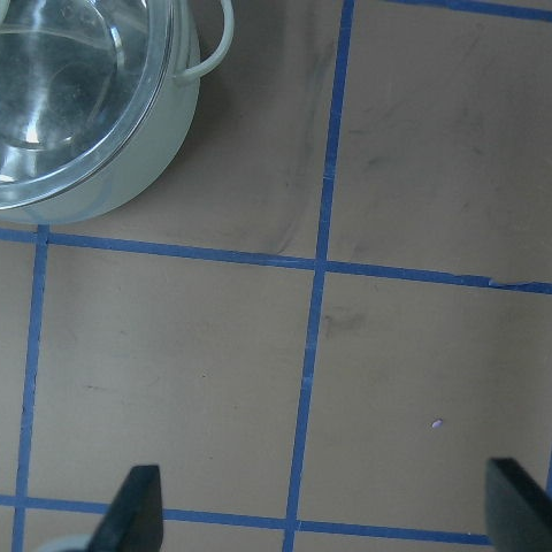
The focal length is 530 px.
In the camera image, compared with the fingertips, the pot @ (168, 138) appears higher.
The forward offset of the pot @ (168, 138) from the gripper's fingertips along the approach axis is 0.239 m.
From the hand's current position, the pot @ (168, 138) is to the left.
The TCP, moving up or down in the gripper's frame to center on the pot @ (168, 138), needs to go 0.137 m up.
